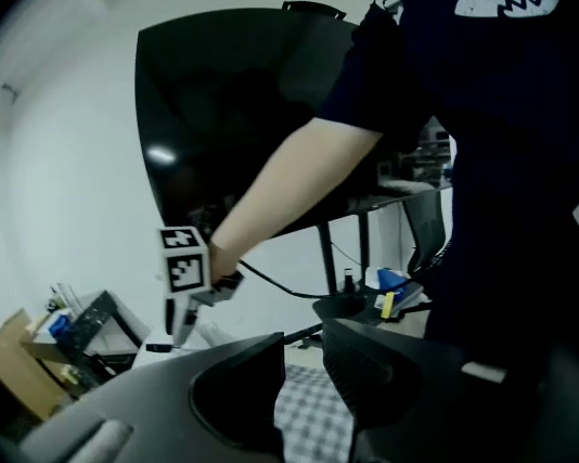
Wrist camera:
[request] Straight-line distance, the spot at (189, 171) to the spot at (277, 308), in millimetres? Number only.
[reply] 934
[request] Which is farther out, the spot at (189, 171) or the spot at (411, 312)?
[reply] spot at (411, 312)
[request] Is the distance from the camera to the spot at (416, 222) greater than the distance to the spot at (273, 317)? Reply YES or NO.
[reply] NO
[request] So how far is the spot at (260, 291) from the spot at (417, 321), in millimetres? Number only.
[reply] 1214
[request] How far into the scene is the spot at (417, 321), counting from the camera, in millimetres? Number only.
[reply] 941
